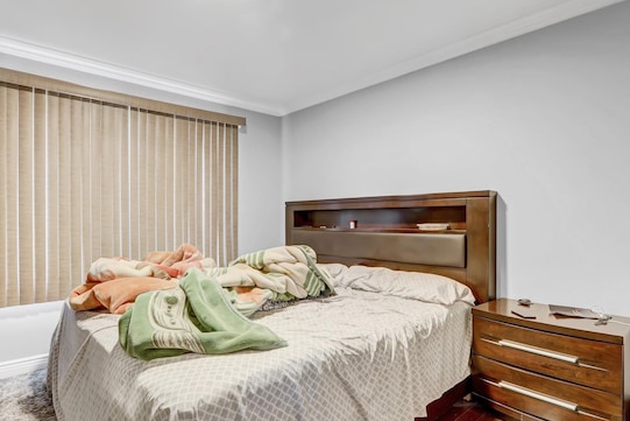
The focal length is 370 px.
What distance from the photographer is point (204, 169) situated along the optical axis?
3700 millimetres

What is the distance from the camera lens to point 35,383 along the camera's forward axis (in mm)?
2484

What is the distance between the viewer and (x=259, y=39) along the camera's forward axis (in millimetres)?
2676

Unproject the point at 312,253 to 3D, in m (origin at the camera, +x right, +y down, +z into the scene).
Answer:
(-0.02, 0.31, 2.65)

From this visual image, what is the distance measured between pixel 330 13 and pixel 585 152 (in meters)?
1.79

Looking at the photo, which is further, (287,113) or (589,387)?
(287,113)

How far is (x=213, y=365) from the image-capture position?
4.19ft

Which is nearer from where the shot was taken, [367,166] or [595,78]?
[595,78]

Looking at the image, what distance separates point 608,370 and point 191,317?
2.02 metres

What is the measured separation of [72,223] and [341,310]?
2278 mm

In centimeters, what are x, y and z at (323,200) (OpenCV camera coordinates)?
(8, -11, 382)

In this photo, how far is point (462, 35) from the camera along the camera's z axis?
2702 millimetres

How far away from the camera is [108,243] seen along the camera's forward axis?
305cm

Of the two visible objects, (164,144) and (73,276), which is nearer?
(73,276)

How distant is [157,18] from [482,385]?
3.10 meters

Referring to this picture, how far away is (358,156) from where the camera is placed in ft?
11.9

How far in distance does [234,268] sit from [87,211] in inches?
62.7

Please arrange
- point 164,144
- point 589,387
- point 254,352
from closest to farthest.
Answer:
point 254,352 → point 589,387 → point 164,144

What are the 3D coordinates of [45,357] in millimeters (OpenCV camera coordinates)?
(-2141, 1167, 2807)

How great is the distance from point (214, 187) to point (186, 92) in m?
0.96

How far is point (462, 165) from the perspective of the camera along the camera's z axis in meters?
2.89

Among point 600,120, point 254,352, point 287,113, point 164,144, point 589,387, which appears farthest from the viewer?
point 287,113

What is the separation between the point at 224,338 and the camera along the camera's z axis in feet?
4.61
